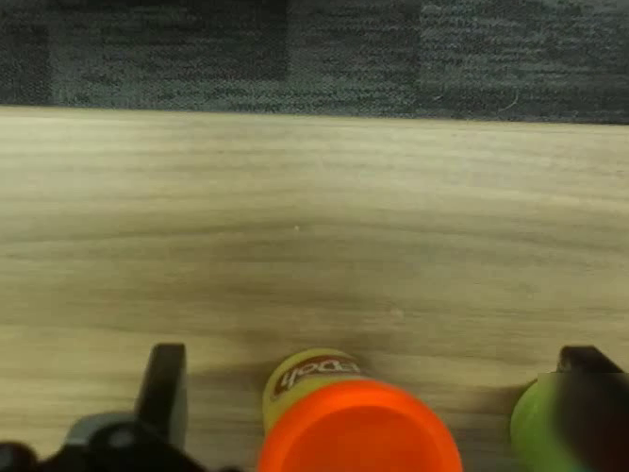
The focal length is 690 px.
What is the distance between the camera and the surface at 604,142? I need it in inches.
Approximately 9.0in.
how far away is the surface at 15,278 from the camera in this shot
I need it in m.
Approximately 0.200m.
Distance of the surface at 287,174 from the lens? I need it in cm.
Approximately 21.1cm.
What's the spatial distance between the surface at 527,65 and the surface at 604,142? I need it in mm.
Approximately 1219mm.
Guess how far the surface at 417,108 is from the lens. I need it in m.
Approximately 1.347m.
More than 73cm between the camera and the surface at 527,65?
Yes.
